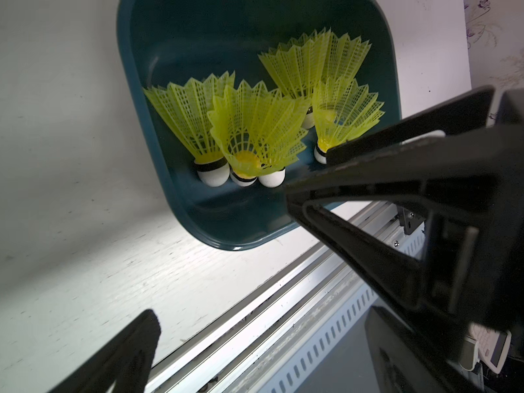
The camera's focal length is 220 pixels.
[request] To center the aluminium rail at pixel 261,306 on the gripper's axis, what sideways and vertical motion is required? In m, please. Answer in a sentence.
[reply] To center the aluminium rail at pixel 261,306 on the tool axis, the gripper moves 0.01 m to the left and 0.11 m down.
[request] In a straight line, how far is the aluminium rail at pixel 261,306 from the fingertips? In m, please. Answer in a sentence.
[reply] Distance from the claw tips to the aluminium rail at pixel 261,306 is estimated at 0.15 m.
